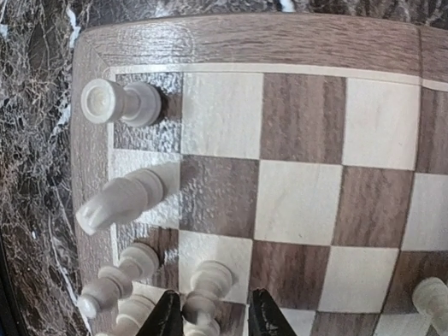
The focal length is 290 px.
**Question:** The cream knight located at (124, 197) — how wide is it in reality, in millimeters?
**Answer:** ~15 mm

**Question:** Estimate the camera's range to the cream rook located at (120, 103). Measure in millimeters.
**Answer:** ~83 mm

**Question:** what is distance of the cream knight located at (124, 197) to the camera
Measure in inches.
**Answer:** ~3.5 in

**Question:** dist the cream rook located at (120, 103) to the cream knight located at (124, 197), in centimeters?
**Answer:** ~2.9 cm

